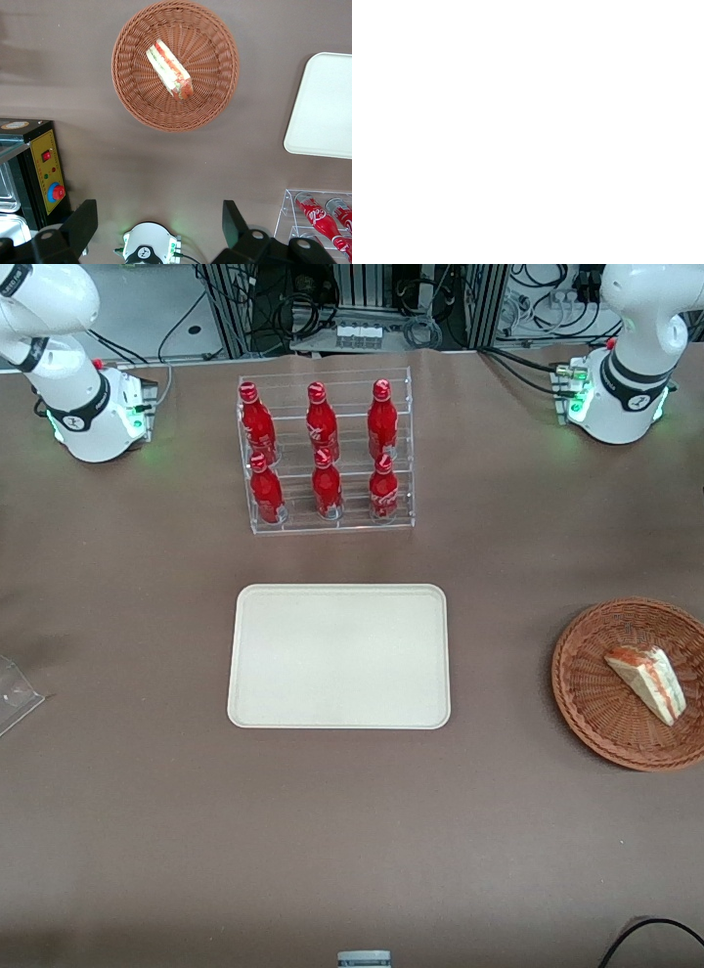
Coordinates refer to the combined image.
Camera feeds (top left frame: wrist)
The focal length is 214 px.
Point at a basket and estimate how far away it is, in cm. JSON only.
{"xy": [214, 82], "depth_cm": 54.3}
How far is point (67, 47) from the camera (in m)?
0.540
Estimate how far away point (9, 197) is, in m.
0.608
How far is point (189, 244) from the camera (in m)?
0.765
